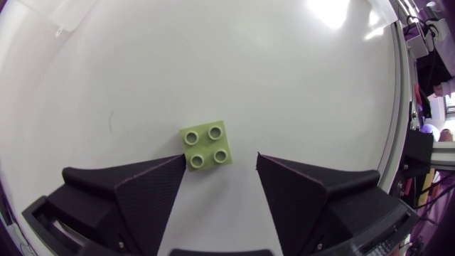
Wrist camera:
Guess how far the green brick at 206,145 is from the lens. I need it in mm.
112 mm.

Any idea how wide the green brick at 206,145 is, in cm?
3.2 cm.

